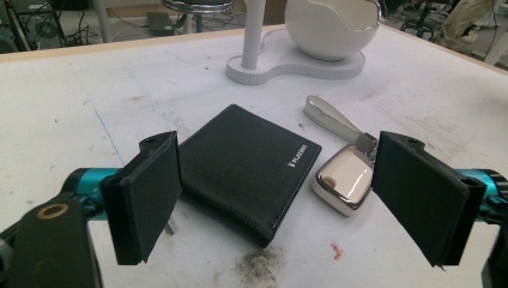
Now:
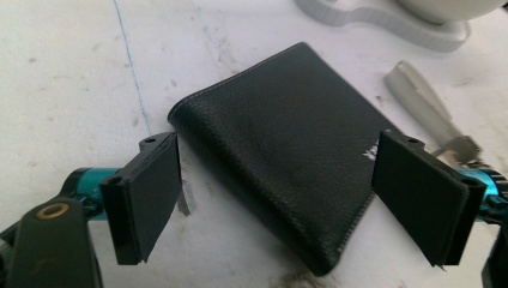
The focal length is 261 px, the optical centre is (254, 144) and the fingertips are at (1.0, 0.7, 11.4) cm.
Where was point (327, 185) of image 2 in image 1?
[261, 190]
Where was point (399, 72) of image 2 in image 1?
[310, 104]
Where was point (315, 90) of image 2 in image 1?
[246, 134]
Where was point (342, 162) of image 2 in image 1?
[270, 174]
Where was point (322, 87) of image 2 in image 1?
[251, 130]
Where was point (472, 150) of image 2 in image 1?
[372, 141]
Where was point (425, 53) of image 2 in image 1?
[335, 83]
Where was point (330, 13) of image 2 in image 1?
[252, 77]
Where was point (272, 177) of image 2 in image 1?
[220, 194]
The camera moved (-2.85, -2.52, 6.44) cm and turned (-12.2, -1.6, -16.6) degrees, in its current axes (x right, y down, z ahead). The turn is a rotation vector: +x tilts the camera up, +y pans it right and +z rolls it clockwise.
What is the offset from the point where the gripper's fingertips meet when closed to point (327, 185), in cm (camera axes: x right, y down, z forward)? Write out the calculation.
Same point in image 1: (261, 190)
Lens distortion: small
Corrected for the turn = (261, 190) rotated by (12.2, 1.6, 16.6) degrees = (263, 136)
Disparity in x = 263 − 327 = -64 px
Pixels from centre = 263 − 254 = 9 px
Depth = (focal length × move right − pixels from centre × move ahead) / disparity = (261 × (-2.85) − 9 × 6.44) / (-64) = (-743.85 − 57.96) / (-64) = -801.81 / (-64) = 12.5 cm
Right of the camera = (x − centre x) × depth / focal length = (327 − 254) × 12.5 / 261 = 3.5 cm
Down from the camera = (y − centre y) × depth / focal length = (185 − 144) × 12.5 / 261 = 2.0 cm
Offset = (right, down, depth) − fingertips = (3.5, 2.0, 12.5) − (1.0, 0.7, 11.4) = (2.5, 1.3, 1.1) cm
If I closed now, would that point be between the fingertips? maybe
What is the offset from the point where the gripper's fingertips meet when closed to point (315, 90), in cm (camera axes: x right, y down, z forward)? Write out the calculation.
Same point in image 1: (246, 134)
Lens distortion: small
Corrected for the turn = (246, 134) rotated by (12.2, 1.6, 16.6) degrees = (265, 77)
Disparity in x = 265 − 315 = -50 px
Pixels from centre = 265 − 254 = 11 px
Depth = (focal length × move right − pixels from centre × move ahead) / disparity = (261 × (-2.85) − 11 × 6.44) / (-50) = (-743.85 − 70.84) / (-50) = -814.69 / (-50) = 16.3 cm
Right of the camera = (x − centre x) × depth / focal length = (315 − 254) × 16.3 / 261 = 3.8 cm
Down from the camera = (y − centre y) × depth / focal length = (90 − 144) × 16.3 / 261 = -3.4 cm
Offset = (right, down, depth) − fingertips = (3.8, -3.4, 16.3) − (1.0, 0.7, 11.4) = (2.8, -4.1, 4.9) cm
If I closed now, would that point be between the fingertips? no
